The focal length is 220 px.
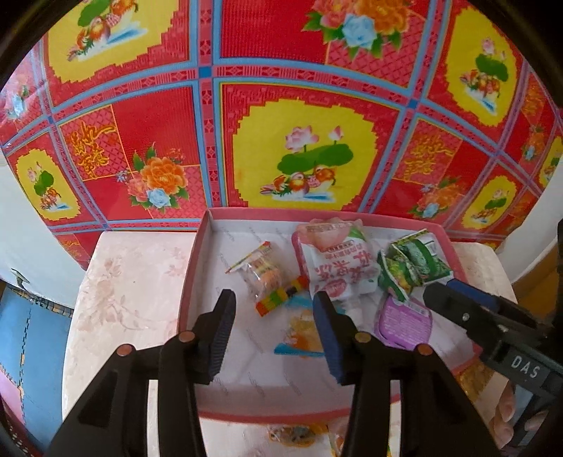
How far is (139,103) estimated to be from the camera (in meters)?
0.10

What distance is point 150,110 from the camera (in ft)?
0.37

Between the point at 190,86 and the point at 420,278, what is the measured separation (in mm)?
252

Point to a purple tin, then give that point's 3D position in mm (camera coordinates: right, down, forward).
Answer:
[404,323], at (114, 72, 150)

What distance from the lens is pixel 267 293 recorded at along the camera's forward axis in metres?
0.16

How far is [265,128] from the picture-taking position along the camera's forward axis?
0.446 feet

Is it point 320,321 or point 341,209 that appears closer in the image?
point 320,321

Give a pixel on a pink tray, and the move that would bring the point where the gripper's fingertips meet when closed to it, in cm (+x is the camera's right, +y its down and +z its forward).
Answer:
(191, 277), offset (-6.2, -0.5, 2.7)

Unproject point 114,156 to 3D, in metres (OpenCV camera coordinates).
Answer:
(-0.131, -0.069, 0.134)

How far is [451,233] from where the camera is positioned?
0.788 feet

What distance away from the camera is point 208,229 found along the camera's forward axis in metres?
0.20

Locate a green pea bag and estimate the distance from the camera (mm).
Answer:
[393,277], 156 mm

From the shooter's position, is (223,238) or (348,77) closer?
(348,77)

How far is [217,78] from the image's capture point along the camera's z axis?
0.10 meters

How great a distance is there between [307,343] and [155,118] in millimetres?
187

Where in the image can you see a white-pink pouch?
(337, 266)

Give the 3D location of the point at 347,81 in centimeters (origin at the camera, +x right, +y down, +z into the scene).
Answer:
(4.8, -10.3, 10.6)

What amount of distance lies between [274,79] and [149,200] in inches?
5.98

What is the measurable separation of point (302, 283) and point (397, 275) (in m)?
0.08

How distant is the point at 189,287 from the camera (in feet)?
0.50

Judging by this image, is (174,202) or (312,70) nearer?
(312,70)
